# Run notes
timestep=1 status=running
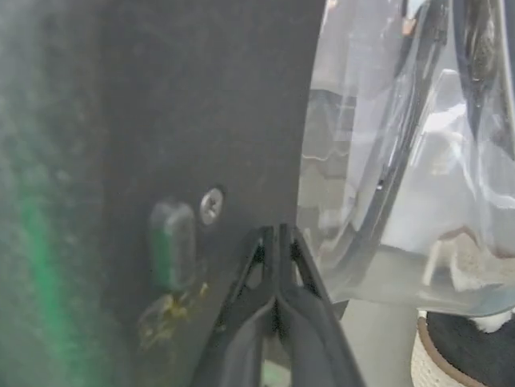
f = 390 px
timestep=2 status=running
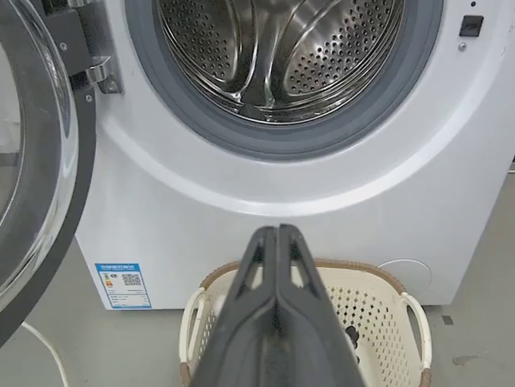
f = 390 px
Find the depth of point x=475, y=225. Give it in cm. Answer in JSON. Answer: {"result_cm": 55.6}
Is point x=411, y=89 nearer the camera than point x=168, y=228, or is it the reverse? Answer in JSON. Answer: {"result": "point x=411, y=89"}
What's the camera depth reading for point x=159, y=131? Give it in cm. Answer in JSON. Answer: {"result_cm": 51.3}
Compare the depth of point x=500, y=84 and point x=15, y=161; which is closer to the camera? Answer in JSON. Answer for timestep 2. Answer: {"result": "point x=15, y=161"}
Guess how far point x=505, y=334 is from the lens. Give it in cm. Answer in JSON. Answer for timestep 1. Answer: {"result_cm": 47.2}
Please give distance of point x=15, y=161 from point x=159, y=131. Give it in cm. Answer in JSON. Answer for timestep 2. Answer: {"result_cm": 18.3}
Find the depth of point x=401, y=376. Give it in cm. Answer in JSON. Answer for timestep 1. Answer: {"result_cm": 55.7}
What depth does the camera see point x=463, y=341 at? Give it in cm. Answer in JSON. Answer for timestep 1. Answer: {"result_cm": 50.4}
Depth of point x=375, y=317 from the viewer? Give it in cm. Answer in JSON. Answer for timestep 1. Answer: {"result_cm": 63.5}
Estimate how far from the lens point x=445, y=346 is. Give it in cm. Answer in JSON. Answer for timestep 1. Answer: {"result_cm": 52.7}
